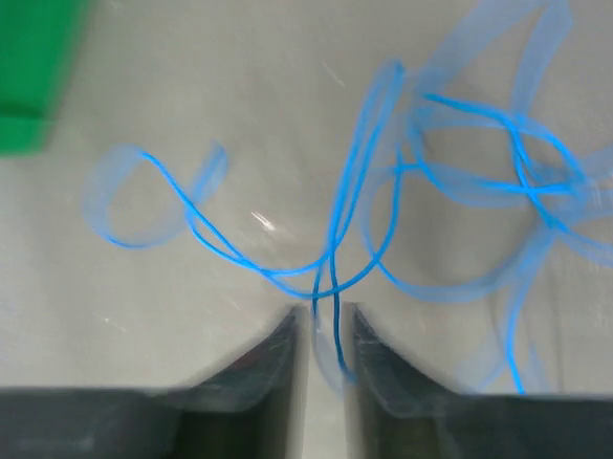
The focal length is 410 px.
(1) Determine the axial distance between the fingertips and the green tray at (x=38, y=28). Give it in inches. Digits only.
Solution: 5.9
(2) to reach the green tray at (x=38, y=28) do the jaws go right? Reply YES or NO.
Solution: NO.
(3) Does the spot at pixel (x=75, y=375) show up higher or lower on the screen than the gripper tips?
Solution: Lower.
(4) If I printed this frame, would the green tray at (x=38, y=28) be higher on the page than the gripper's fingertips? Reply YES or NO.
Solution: YES.
